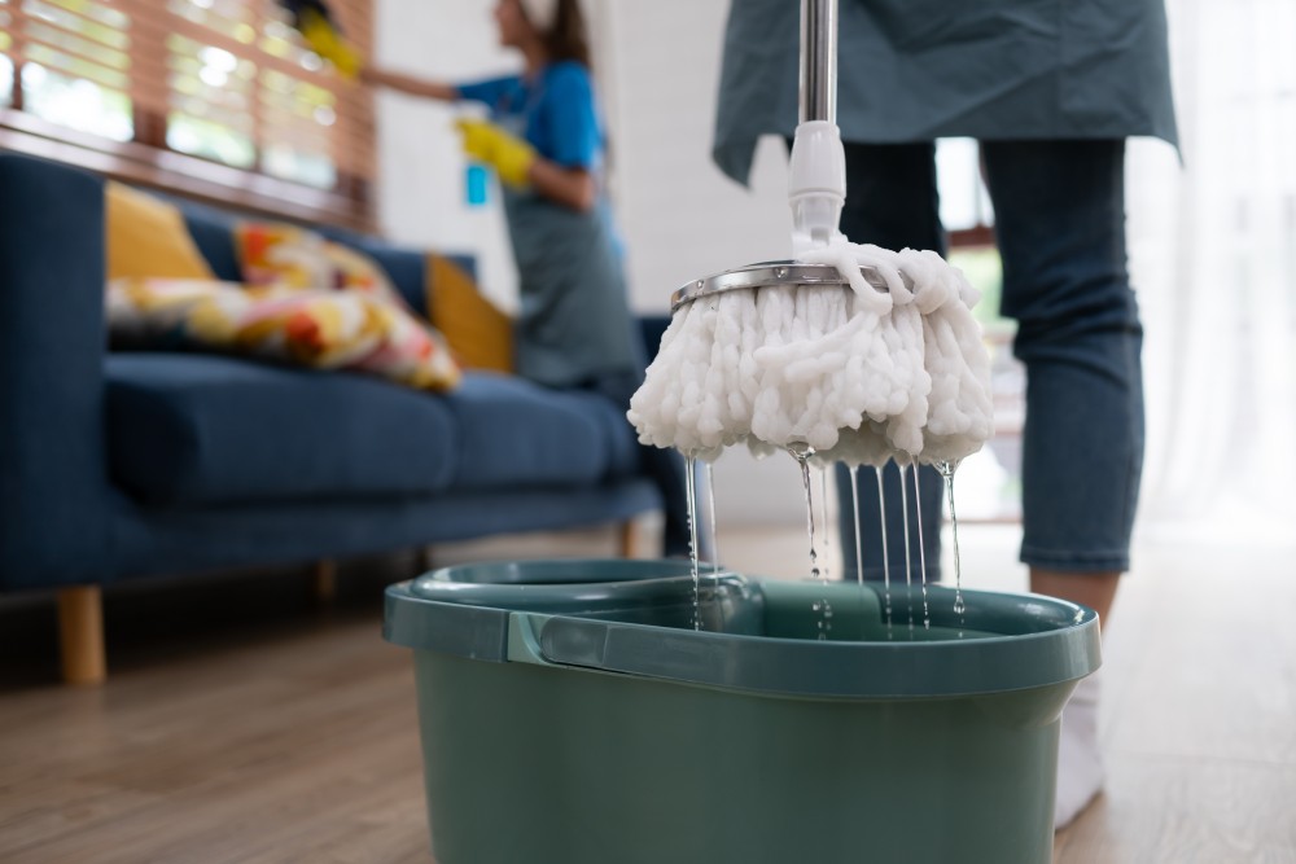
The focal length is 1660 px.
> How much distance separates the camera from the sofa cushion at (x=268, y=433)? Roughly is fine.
It's about 215 centimetres away.
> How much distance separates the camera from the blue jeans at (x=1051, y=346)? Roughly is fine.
It's about 155 centimetres away.
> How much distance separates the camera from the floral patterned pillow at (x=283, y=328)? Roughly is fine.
It's about 224 centimetres away.
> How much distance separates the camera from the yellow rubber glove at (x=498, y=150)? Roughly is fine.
It's about 304 centimetres away.
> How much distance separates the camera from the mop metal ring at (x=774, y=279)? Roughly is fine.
It's about 123 centimetres away.
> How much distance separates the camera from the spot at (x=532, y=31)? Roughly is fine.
It's about 315 centimetres away.
